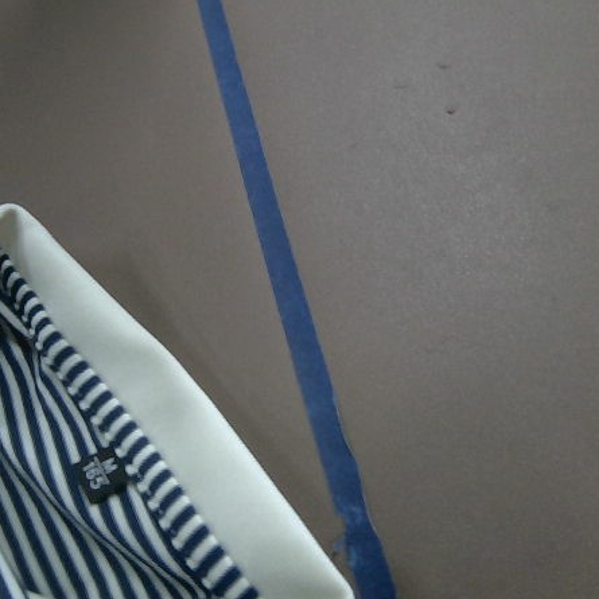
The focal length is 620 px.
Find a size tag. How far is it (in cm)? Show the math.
Location: (102, 475)
Opposite edges: (81, 486), (121, 464)
Size in pixels = √((121 - 81)² + (486 - 464)²) = 46 px
Physical size ≈ 1.4 cm
Distance from the camera = focal length · physical size / size in pixels = 620 · 1.4 / 46 = 18.9 cm
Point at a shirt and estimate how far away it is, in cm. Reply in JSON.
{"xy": [24, 465], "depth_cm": 19.2}
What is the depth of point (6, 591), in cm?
16.9
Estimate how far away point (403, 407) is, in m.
0.189
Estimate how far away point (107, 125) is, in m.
0.252
